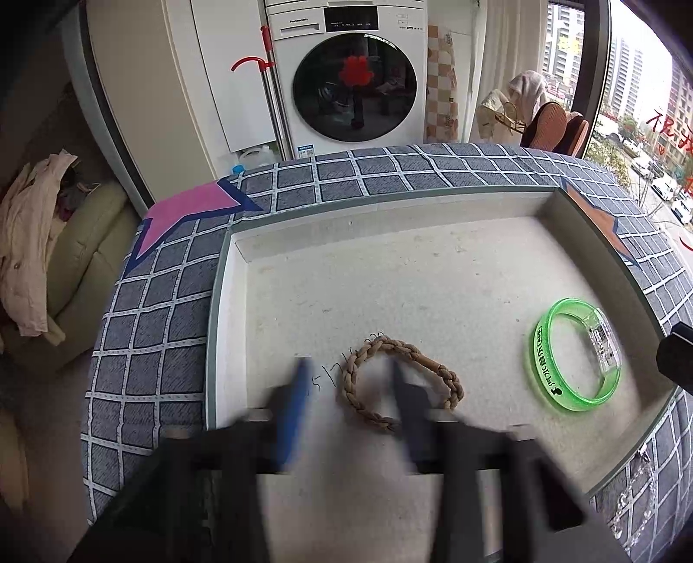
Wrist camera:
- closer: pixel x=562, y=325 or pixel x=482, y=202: Pixel x=562, y=325.
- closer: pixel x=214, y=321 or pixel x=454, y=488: Pixel x=454, y=488.
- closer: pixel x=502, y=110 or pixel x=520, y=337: Pixel x=520, y=337.
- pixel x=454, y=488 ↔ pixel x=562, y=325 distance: 15.2 cm.
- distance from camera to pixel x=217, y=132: 76.9 cm.
